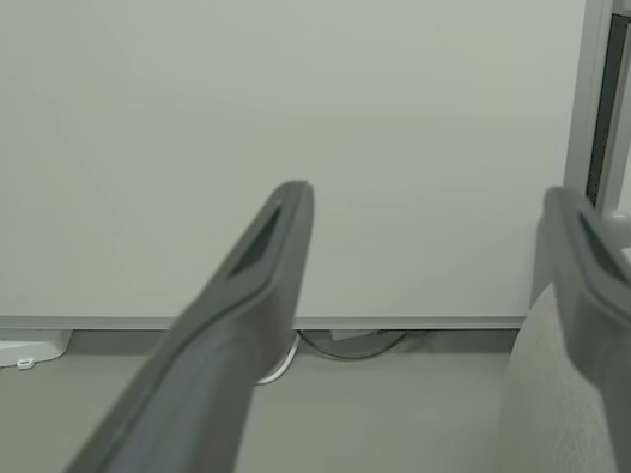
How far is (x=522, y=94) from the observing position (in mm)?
620

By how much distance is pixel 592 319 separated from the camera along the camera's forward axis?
0.076 metres

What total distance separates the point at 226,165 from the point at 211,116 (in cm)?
6.1

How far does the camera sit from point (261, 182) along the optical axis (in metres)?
0.722

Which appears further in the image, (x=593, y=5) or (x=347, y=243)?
(x=347, y=243)

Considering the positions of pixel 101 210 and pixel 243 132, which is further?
pixel 101 210

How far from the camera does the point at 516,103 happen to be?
0.627 meters

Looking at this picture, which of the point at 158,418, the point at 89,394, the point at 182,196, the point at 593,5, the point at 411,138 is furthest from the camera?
the point at 89,394

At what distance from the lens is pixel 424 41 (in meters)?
0.609

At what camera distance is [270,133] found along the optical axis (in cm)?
69.1

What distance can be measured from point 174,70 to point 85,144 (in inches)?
5.73

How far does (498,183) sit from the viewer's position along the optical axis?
2.233 feet

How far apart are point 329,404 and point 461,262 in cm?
24.8

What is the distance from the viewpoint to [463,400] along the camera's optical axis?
77.0cm

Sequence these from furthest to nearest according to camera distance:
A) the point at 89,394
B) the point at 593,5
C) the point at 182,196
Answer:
1. the point at 89,394
2. the point at 182,196
3. the point at 593,5

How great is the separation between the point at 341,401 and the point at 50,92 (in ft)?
1.660

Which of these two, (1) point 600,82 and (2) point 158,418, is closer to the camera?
(2) point 158,418

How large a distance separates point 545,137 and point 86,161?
0.538m

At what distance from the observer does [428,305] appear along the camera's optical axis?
78.4 cm

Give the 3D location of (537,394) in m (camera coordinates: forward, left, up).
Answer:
(0.382, -0.146, -0.106)

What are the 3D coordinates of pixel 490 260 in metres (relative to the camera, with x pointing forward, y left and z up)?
(0.737, -0.222, -0.033)

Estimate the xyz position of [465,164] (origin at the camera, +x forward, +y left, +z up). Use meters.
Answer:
(0.675, -0.174, 0.084)

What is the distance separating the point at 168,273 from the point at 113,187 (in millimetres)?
131
